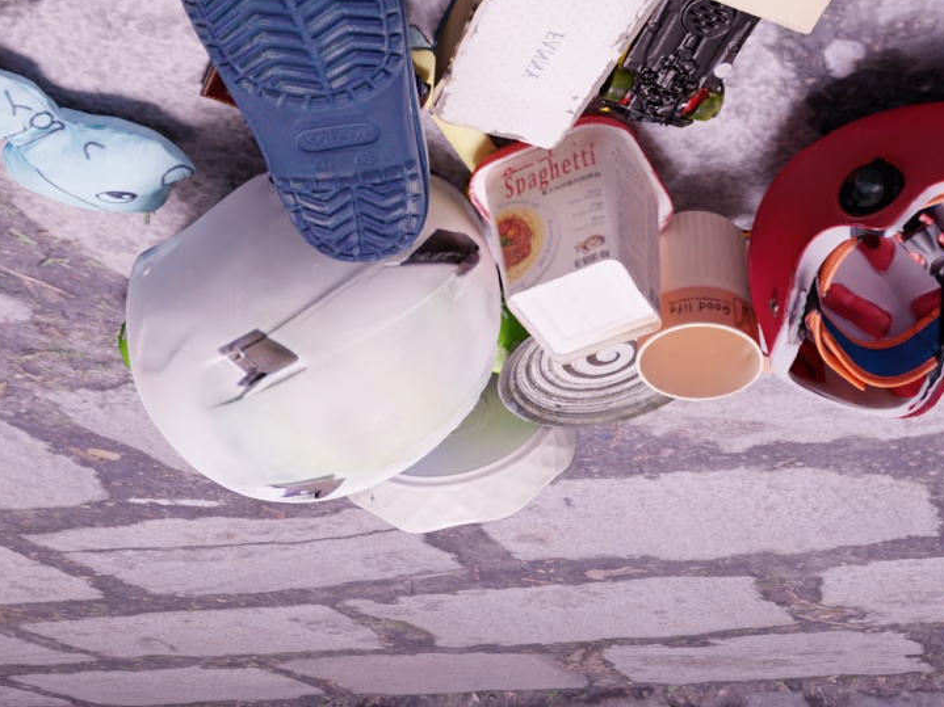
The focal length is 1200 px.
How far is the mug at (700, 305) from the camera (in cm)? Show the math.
Opposite edges: (701, 210), (700, 399)
Physical size ≈ 13.0 cm
Size in pixels = √((701 - 700)² + (399 - 210)²) = 189 px
Depth = focal length · physical size / size in pixels = 1200 · 13.0 / 189 = 82.5 cm
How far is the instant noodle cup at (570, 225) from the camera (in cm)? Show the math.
Opposite edges: (517, 144), (593, 353)
Physical size ≈ 14.3 cm
Size in pixels = √((593 - 517)² + (353 - 144)²) = 222 px
Depth = focal length · physical size / size in pixels = 1200 · 14.3 / 222 = 77.3 cm
